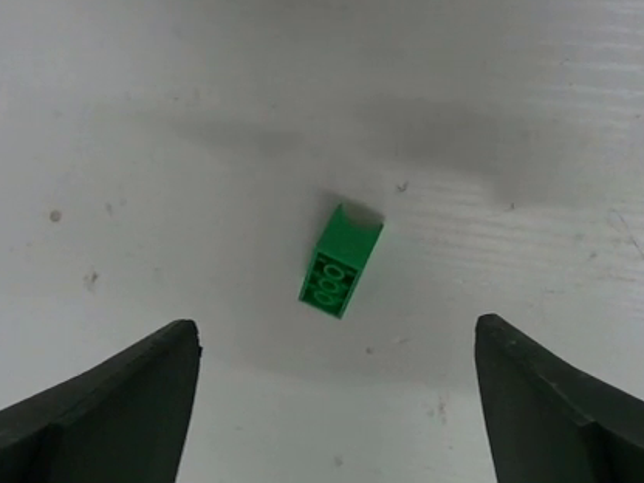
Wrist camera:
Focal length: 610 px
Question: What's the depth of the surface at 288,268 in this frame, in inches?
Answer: 8.2

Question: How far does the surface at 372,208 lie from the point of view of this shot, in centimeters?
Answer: 18.9

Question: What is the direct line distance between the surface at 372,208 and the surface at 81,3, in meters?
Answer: 0.106

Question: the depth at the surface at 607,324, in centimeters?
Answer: 18.4

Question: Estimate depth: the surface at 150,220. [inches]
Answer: 8.5

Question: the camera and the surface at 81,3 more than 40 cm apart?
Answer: no

